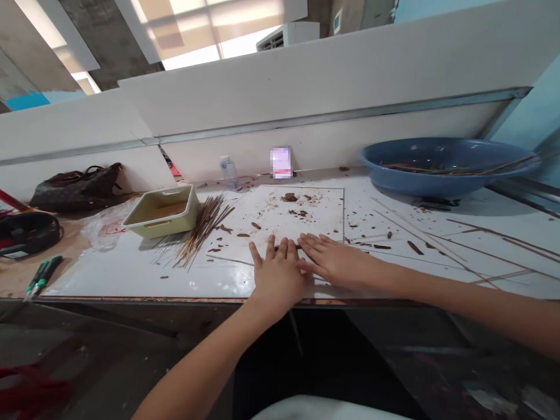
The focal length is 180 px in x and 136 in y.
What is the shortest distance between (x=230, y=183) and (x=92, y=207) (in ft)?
2.093

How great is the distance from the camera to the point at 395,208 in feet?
1.912

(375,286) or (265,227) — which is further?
(265,227)

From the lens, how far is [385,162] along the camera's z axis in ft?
2.427

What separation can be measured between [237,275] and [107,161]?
3.225 feet

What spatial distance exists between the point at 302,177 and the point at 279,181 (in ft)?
0.334

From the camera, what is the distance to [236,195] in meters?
0.714

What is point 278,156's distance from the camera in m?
0.748

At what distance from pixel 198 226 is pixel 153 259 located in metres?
0.170

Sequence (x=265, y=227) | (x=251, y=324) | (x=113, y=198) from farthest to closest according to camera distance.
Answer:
1. (x=113, y=198)
2. (x=265, y=227)
3. (x=251, y=324)

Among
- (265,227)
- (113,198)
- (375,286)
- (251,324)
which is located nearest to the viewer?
(251,324)

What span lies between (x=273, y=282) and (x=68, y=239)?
841 mm

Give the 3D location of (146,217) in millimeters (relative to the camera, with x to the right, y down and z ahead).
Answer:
(-494, 37, 604)

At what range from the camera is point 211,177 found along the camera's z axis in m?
0.894

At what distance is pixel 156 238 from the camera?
1.703ft

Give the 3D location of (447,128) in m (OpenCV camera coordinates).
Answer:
(0.550, -0.363, 0.689)

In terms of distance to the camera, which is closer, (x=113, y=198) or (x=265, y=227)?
(x=265, y=227)

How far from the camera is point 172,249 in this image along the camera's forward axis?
0.467 meters

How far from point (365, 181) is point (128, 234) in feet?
2.928

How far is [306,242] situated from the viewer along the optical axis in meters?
0.434

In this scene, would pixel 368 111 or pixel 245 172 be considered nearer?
pixel 368 111

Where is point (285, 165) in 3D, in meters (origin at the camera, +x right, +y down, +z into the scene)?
(0.015, -0.249, 0.767)

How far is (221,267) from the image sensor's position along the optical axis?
406 mm
